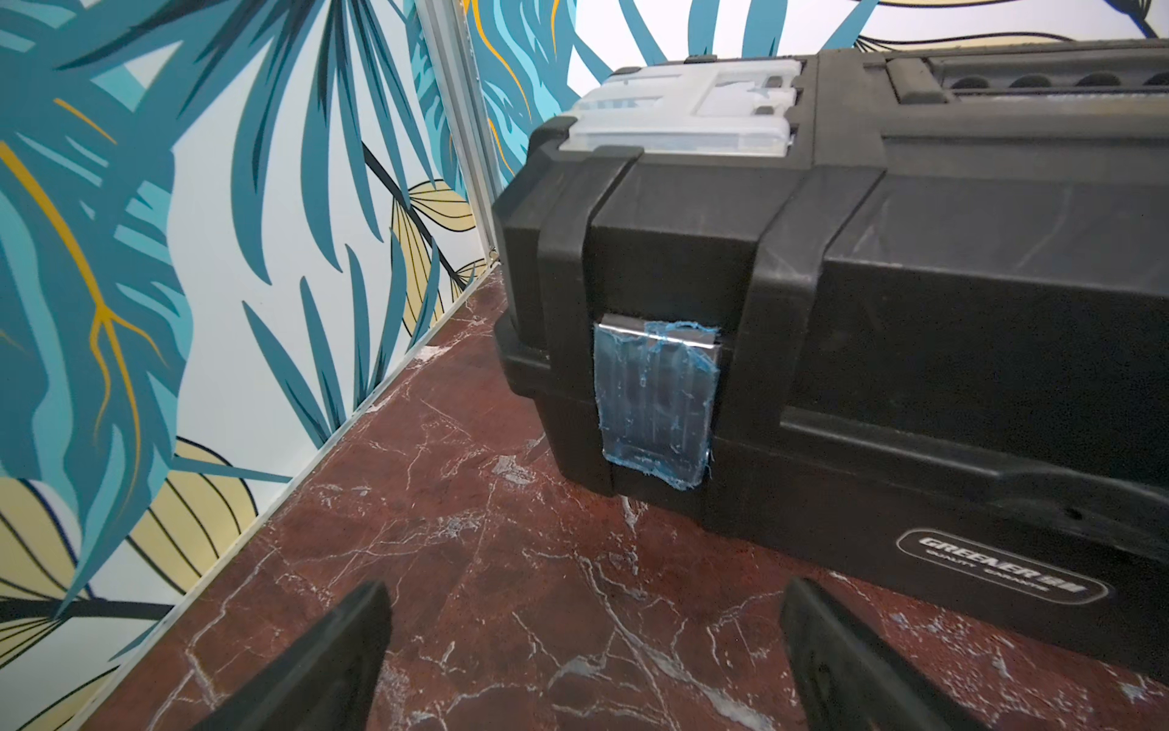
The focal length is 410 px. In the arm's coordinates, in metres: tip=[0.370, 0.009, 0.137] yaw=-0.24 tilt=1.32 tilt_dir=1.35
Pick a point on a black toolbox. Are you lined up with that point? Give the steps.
Black toolbox: pixel (948, 317)
Where the gripper would land if lowered straight down: (599, 722)
Offset right in the picture ≈ 0.098 m
Offset up in the picture ≈ 0.051 m
Picture right, in the arm's axes = (cos(yaw), sin(yaw)) = (cos(-0.24), sin(-0.24)) = (0.971, -0.238)
Picture up, in the arm's axes = (-sin(yaw), cos(yaw)) = (0.238, 0.971)
Move = offset right * picture right + offset up * picture up = 0.098 * (0.971, -0.238) + 0.051 * (0.238, 0.971) = (0.107, 0.026) m
Goal = tip + move = (0.370, 0.009) + (0.107, 0.026) = (0.477, 0.035) m
Length of the move = sqrt(0.107^2 + 0.026^2) = 0.110 m
Lined up (within 0.02 m)? 0.110 >= 0.02, so no
